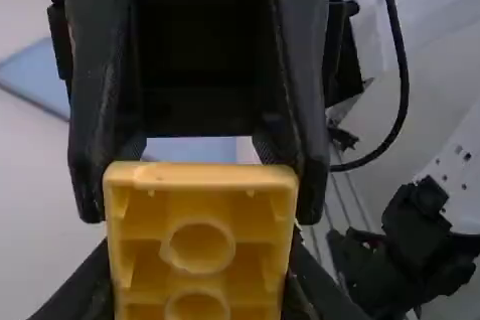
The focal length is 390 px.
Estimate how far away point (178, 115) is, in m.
0.142
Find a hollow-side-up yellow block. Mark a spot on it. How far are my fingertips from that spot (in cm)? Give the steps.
Where the fingertips would meet: pixel (198, 248), depth ≈ 9.5 cm
Hollow-side-up yellow block: pixel (200, 232), depth ≈ 6.9 cm
Ahead = object depth − fingertip depth = 6.9 − 9.5 = -2.6 cm
Right of the fingertips ≈ 0.0 cm
Down from the fingertips ≈ -1.2 cm
Distance = √(ahead² + right² + down²) = √((-2.6)² + 0.0² + (-1.2)²) = 2.9 cm
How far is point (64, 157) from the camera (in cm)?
47.9
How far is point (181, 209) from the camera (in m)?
0.065
